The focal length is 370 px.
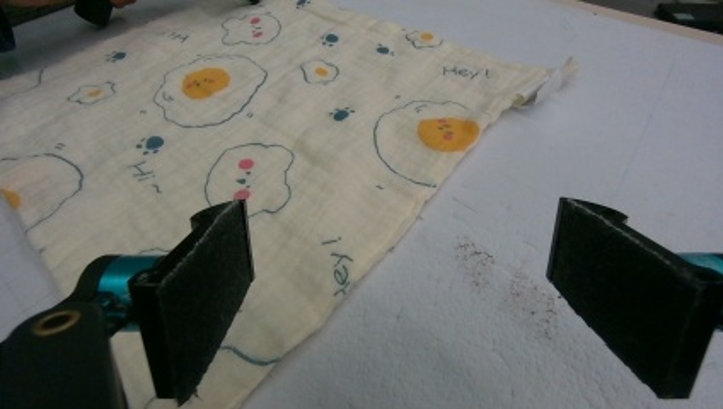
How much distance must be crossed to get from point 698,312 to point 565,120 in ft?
0.650

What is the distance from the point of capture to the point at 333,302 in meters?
0.154

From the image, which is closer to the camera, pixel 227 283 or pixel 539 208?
pixel 227 283

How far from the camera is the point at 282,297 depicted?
0.156 meters

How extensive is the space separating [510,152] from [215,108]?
0.611ft

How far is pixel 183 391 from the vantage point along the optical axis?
0.066 m

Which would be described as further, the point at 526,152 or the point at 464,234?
the point at 526,152

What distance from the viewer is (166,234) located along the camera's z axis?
177mm

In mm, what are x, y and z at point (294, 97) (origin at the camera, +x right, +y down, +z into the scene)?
(-45, -71, 247)

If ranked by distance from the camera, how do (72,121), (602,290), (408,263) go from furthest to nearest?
1. (72,121)
2. (408,263)
3. (602,290)

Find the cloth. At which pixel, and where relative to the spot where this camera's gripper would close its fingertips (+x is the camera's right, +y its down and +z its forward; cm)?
(258,111), offset (-7.5, -6.6, 12.6)

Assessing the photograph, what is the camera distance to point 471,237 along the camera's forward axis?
0.571ft

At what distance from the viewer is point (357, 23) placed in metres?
0.318

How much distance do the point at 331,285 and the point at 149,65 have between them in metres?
0.235

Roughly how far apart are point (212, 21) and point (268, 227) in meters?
0.241

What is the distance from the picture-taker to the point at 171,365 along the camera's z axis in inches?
2.50

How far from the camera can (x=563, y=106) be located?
23.8 centimetres

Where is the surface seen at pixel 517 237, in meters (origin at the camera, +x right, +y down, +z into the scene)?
(0.073, 0.016, 0.174)
